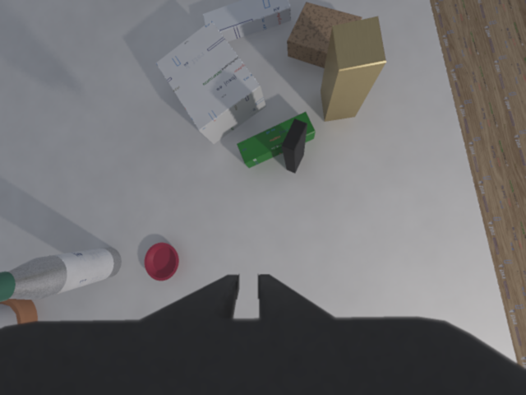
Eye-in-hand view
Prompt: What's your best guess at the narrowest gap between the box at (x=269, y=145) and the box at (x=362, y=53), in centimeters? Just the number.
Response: 2.4

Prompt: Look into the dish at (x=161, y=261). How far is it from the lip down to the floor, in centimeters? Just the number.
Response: 0.9

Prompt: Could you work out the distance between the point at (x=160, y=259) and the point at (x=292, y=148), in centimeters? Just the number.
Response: 26.7

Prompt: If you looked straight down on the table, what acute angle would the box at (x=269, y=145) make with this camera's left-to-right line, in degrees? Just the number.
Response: 22

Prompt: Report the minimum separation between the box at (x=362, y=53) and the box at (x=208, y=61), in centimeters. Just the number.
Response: 8.4

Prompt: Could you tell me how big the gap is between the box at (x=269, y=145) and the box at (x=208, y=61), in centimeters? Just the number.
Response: 3.5

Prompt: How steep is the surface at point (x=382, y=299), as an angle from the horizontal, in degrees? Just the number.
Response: 0

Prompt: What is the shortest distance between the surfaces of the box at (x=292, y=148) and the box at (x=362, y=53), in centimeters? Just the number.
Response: 5.8

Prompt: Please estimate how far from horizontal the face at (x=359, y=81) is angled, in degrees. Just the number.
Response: 90

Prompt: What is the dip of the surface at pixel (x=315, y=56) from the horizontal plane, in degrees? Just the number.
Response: 90

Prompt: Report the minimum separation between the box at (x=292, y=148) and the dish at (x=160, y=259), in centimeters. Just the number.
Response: 20.5

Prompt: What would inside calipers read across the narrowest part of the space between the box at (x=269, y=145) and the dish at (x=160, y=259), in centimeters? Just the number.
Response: 16.5

